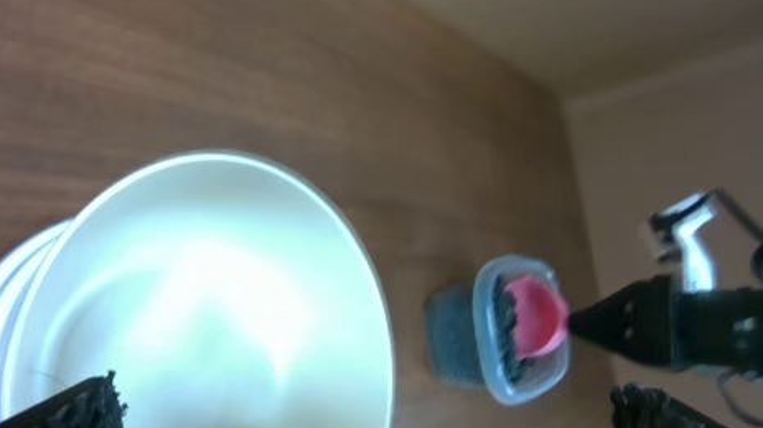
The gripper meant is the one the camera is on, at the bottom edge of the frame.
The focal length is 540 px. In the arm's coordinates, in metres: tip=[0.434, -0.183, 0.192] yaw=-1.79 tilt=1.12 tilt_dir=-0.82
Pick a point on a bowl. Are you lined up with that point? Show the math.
Bowl: pixel (216, 334)
Where the gripper would land if lowered vertically: (1, 417)
Error right in the image ≈ 0.073 m
Error up in the image ≈ 0.041 m
Image right, in the arm's axes = (cos(yaw), sin(yaw)) = (cos(-1.79), sin(-1.79)) = (-0.217, -0.976)
Image up, in the arm's axes = (-sin(yaw), cos(yaw)) = (0.976, -0.217)
Move = error right × image right + error up × image up = 0.073 × (-0.217, -0.976) + 0.041 × (0.976, -0.217) = (0.024, -0.080) m
New position = tip + move = (0.434, -0.183) + (0.024, -0.080) = (0.458, -0.263) m
Length of the move = √(0.024² + (-0.080)²) = 0.084 m
Lined up (within 0.02 m)? 0.084 ≥ 0.02, so no
